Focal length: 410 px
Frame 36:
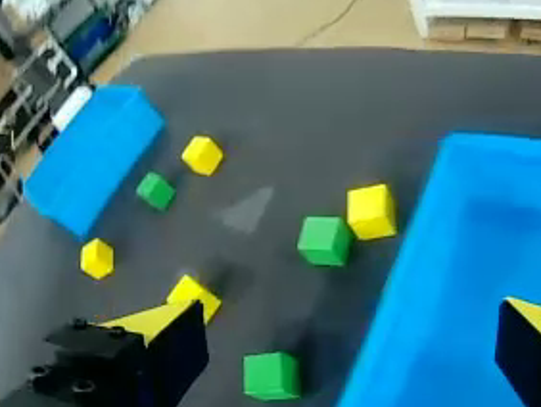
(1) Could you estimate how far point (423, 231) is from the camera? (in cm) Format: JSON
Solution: {"estimate_cm": 22.9}
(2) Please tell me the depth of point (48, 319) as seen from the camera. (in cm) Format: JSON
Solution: {"estimate_cm": 49.6}
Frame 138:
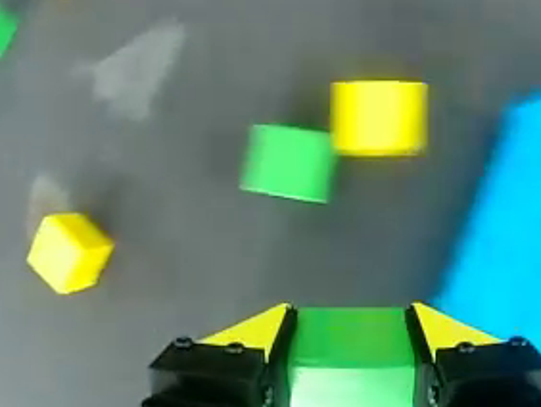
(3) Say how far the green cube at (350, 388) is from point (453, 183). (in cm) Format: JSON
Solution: {"estimate_cm": 13.0}
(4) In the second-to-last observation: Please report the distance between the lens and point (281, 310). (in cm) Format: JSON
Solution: {"estimate_cm": 33.0}
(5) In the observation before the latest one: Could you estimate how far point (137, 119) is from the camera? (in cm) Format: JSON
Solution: {"estimate_cm": 55.4}
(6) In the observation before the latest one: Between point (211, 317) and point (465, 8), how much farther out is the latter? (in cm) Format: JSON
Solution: {"estimate_cm": 95.5}
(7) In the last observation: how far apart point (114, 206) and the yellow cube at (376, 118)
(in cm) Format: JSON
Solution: {"estimate_cm": 15.0}
